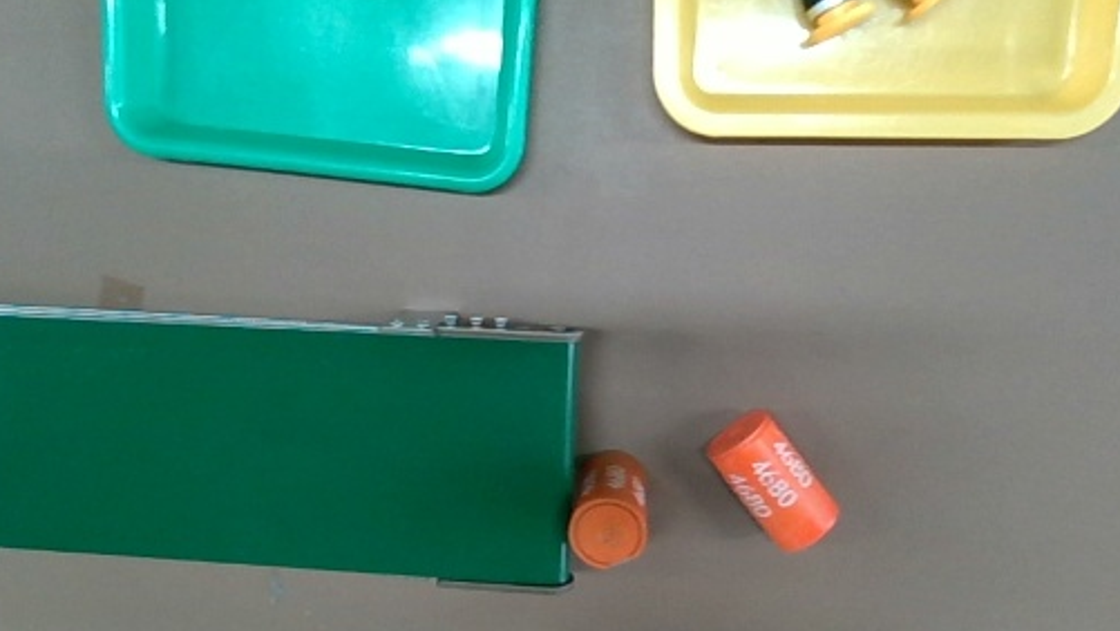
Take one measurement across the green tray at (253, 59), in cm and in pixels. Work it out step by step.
Actual span ≈ 25.3 cm
Opposite edges: (103, 20), (533, 20)
Span in pixels = 533 - 103 = 430 px
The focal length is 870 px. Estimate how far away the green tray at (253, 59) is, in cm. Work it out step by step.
Distance from the camera = focal length × actual span / span in pixels = 870 × 25.3 / 430 = 51.2 cm
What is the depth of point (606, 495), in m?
0.496
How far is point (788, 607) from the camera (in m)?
0.591
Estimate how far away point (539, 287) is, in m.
0.548
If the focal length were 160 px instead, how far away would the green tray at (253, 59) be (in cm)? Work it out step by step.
Distance from the camera = focal length × actual span / span in pixels = 160 × 25.3 / 430 = 9.4 cm
